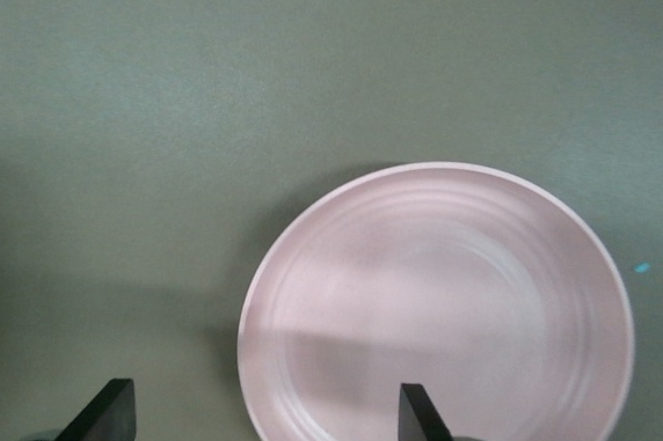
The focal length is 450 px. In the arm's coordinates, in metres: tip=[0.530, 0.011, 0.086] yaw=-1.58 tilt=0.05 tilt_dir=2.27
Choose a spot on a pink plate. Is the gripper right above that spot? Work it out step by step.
Pink plate: pixel (450, 278)
Where the gripper would land: (282, 332)
Gap right in the picture ≈ 0.093 m
Gap up in the picture ≈ 0.028 m
Picture right, in the arm's axes = (cos(yaw), sin(yaw)) = (cos(-1.58), sin(-1.58)) = (-0.009, -1.000)
Picture up, in the arm's axes = (-sin(yaw), cos(yaw)) = (1.000, -0.009)
Move = gap right × picture right + gap up × picture up = 0.093 × (-0.009, -1.000) + 0.028 × (1.000, -0.009) = (0.027, -0.093) m
New position = tip + move = (0.530, 0.011) + (0.027, -0.093) = (0.557, -0.082) m
Length of the move = √(0.027² + (-0.093)²) = 0.097 m
Lined up (within 0.02 m)? 0.097 ≥ 0.02, so no
